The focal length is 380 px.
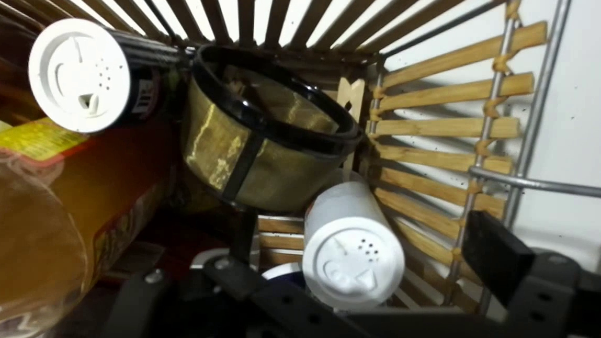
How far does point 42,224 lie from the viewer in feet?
0.422

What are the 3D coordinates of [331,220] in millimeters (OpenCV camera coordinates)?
(12, 21, 152)

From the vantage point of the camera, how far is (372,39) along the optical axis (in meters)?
0.206

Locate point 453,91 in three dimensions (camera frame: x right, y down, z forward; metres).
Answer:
(0.071, -0.036, 0.180)

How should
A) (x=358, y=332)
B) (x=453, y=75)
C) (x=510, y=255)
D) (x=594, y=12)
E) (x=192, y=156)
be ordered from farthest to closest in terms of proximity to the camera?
(x=594, y=12), (x=453, y=75), (x=192, y=156), (x=510, y=255), (x=358, y=332)

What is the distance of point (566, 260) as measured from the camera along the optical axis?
0.381 feet

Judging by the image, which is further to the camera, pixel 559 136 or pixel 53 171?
pixel 559 136

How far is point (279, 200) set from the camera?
0.185 meters

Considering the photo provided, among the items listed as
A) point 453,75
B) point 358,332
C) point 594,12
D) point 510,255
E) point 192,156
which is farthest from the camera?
point 594,12

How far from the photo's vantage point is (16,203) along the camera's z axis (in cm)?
12.5

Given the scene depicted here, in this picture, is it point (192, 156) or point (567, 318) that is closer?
point (567, 318)

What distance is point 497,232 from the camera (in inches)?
5.38

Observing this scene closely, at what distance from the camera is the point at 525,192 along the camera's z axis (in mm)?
265

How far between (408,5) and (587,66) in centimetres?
15.1

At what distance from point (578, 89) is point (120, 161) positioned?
0.268m

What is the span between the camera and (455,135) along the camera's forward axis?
0.179 metres

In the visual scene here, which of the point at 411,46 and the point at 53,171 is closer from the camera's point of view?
the point at 53,171

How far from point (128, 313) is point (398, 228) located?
164mm

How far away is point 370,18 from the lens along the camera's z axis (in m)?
0.184

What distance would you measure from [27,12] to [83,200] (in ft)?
0.393

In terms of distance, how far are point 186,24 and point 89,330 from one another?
156 millimetres

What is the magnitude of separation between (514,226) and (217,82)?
0.752 feet

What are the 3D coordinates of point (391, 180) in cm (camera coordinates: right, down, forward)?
(5.3, 0.7, 22.4)
